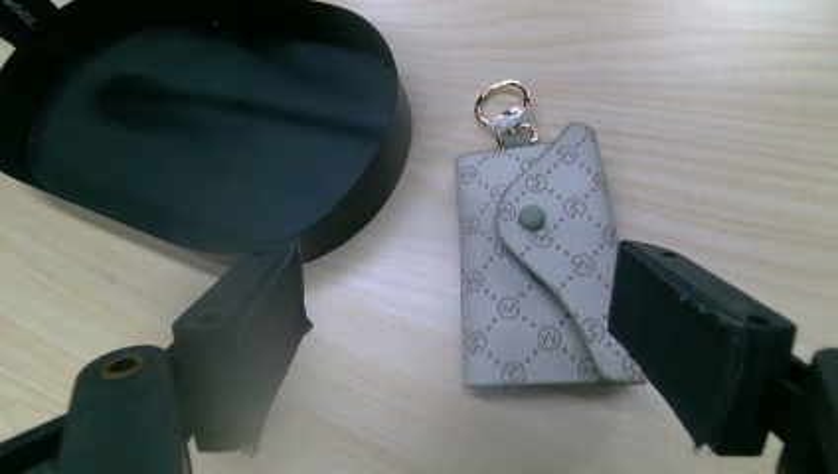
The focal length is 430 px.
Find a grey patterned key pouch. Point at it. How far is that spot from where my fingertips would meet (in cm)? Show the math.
Where the fingertips would meet: at (452, 261), depth ≈ 11.2 cm
Grey patterned key pouch: at (536, 220), depth ≈ 16.6 cm
Forward = object depth - fingertip depth = 16.6 - 11.2 = 5.4 cm
Right of the fingertips ≈ 3.7 cm
Down from the fingertips ≈ -1.3 cm
Straight-line distance = √(forward² + right² + down²) = √(5.4² + 3.7² + (-1.3)²) = 6.7 cm
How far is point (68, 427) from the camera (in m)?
0.051
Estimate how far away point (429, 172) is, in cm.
21.8
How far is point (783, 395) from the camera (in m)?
0.062
